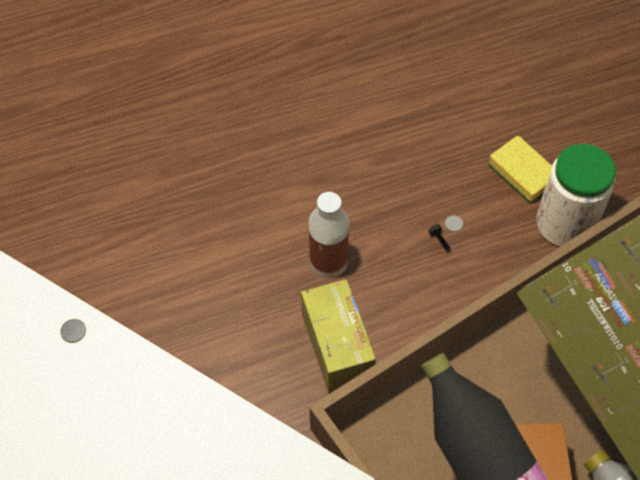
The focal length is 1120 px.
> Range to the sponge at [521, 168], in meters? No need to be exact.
1.6 m
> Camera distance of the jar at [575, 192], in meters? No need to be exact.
1.4 m
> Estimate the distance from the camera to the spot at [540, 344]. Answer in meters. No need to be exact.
1.5 m
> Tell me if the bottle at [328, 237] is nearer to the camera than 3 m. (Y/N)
Y
